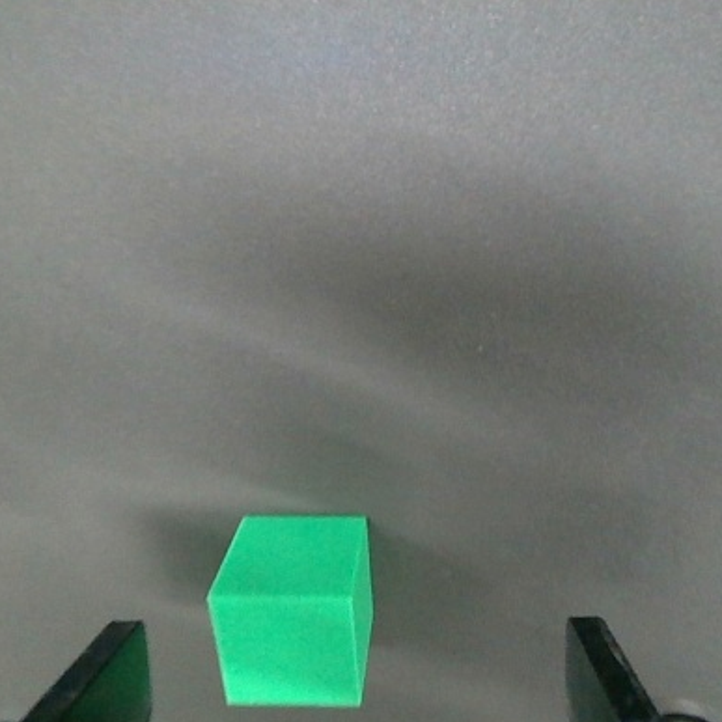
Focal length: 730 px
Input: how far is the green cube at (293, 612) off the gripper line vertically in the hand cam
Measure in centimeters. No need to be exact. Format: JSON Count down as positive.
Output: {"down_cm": -1}
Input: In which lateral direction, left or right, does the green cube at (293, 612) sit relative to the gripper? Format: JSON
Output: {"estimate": "left"}
